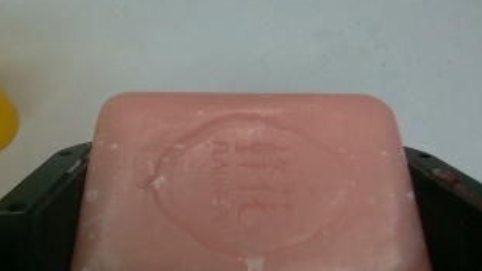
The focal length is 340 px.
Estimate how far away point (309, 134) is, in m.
0.08
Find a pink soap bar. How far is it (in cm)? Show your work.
Location: (248, 212)
Edges: (83, 203), (414, 203)
Apparent size = 414 - 83 = 331 px
Real size ~ 7.1 cm
Depth = focal length * real size / apparent size = 340 * 7.1 / 331 = 7.3 cm
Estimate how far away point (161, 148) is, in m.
0.08
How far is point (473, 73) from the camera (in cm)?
14.6
